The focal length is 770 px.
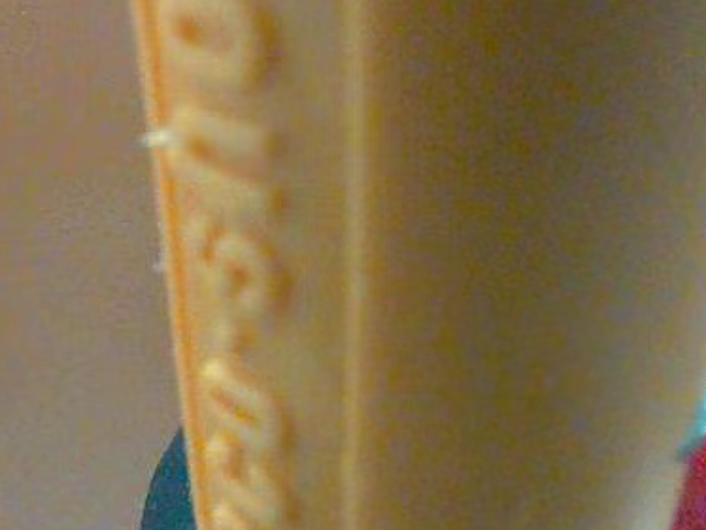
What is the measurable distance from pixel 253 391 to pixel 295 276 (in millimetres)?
12

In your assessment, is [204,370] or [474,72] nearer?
[474,72]

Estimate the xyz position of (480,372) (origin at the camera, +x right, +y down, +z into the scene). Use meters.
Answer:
(0.008, 0.007, 0.050)

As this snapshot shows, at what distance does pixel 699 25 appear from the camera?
43mm

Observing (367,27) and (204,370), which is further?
(204,370)

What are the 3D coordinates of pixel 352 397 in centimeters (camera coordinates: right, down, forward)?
(0.0, 0.9, 5.4)

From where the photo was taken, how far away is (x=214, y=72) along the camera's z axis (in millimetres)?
49

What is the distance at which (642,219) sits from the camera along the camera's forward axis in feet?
0.15

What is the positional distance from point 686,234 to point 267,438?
0.108 feet

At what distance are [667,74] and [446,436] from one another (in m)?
0.03

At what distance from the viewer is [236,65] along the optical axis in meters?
0.05

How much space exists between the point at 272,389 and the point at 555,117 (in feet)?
0.09

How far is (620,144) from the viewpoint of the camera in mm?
45

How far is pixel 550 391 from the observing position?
0.167 feet

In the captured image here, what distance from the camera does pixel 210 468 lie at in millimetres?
68

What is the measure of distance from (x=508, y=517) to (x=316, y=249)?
0.078ft

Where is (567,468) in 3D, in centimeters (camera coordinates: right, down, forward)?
(1.5, 1.4, 5.4)

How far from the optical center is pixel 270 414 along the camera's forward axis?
59mm

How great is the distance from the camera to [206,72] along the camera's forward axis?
0.163ft
